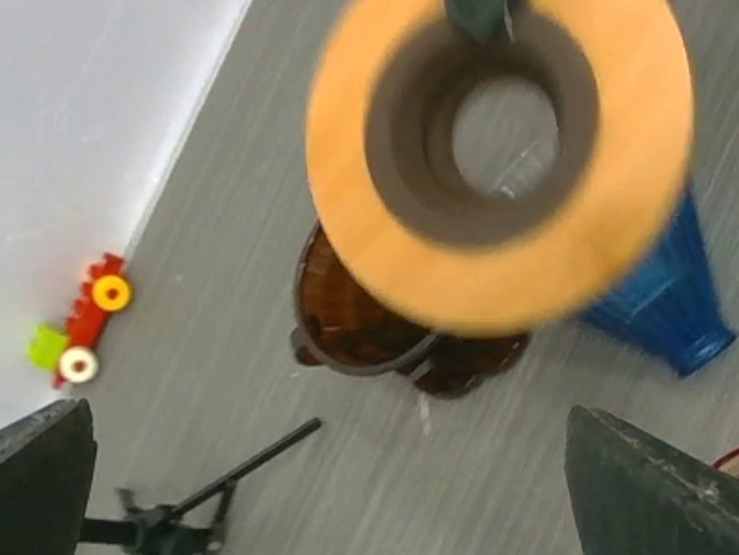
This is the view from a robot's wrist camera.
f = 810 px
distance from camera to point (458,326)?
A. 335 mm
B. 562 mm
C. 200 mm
C
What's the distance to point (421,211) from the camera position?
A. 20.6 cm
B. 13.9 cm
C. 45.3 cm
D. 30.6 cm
A
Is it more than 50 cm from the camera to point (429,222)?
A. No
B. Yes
A
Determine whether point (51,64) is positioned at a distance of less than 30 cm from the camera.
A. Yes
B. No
B
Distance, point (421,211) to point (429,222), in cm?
0.4 cm
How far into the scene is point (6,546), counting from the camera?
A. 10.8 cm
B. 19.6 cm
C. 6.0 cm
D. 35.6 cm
A
